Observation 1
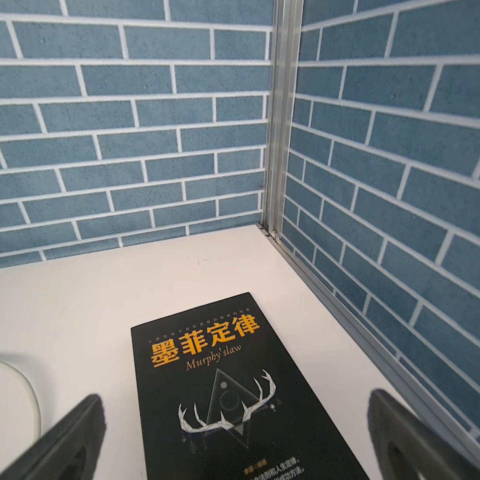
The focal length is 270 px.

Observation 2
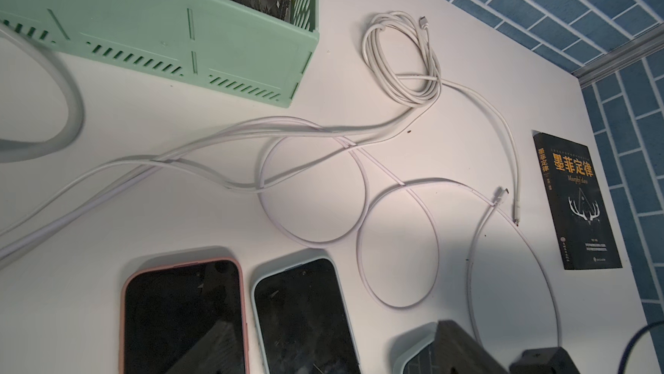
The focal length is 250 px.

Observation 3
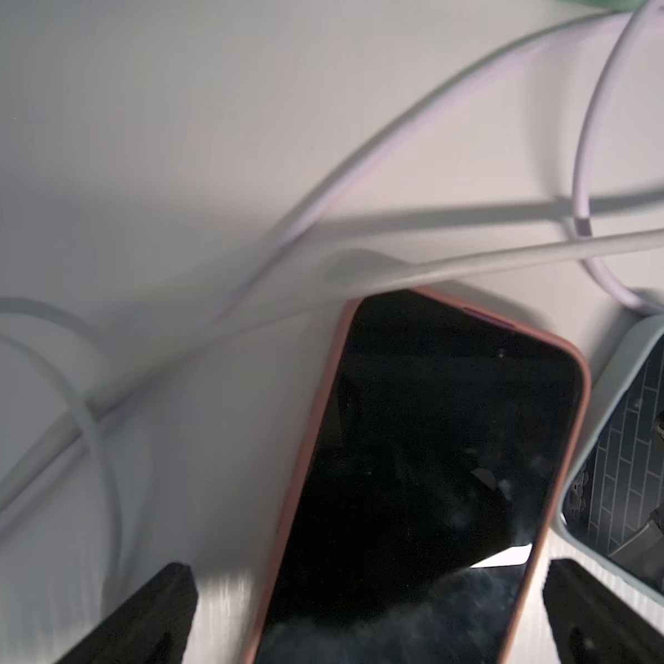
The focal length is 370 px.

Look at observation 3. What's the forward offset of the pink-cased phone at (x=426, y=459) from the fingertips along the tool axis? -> ~0.013 meters
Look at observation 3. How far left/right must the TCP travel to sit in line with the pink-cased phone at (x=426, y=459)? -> Right by 0.014 meters
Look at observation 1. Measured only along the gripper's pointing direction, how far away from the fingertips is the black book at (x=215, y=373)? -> ~0.121 meters
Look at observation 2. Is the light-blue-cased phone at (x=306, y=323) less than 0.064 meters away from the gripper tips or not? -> Nope
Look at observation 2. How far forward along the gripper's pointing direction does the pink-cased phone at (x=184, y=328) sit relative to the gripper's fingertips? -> ~0.046 meters
